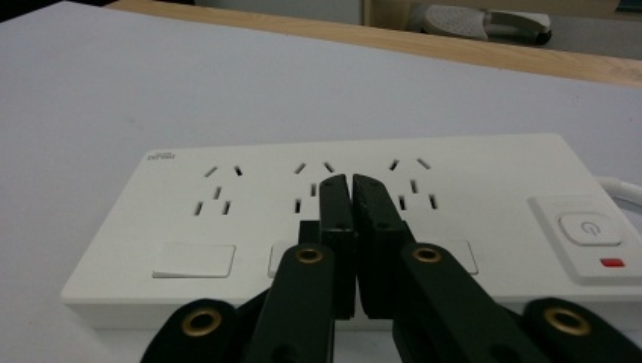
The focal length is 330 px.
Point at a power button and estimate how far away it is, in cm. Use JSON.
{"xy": [589, 229], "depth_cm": 11.8}
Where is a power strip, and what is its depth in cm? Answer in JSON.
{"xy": [500, 198], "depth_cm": 13.4}
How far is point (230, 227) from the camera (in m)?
0.135
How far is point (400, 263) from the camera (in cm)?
7.2
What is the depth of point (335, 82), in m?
0.259
